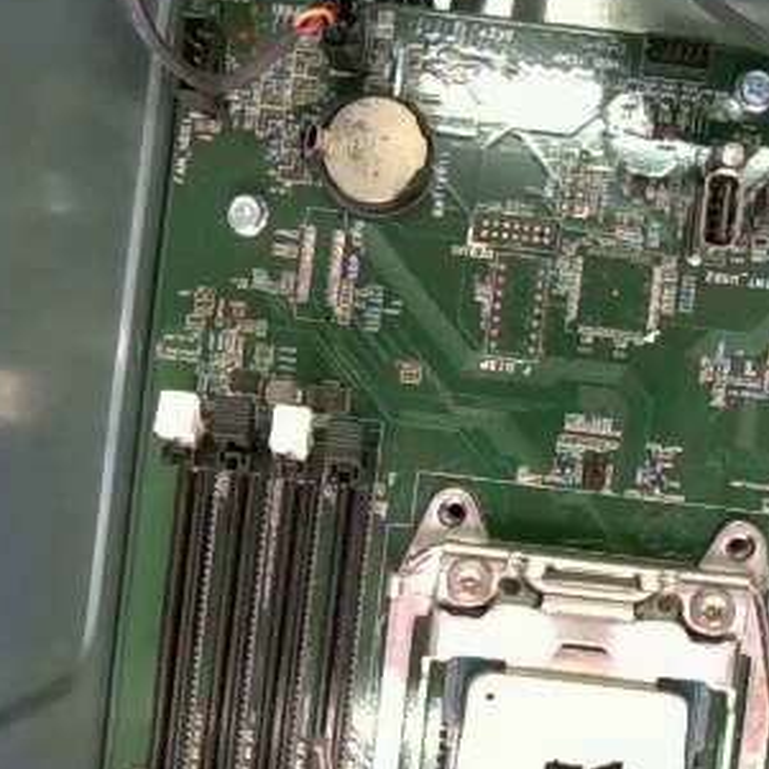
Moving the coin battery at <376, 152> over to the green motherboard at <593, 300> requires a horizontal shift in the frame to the right.
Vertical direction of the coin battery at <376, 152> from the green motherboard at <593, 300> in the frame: up
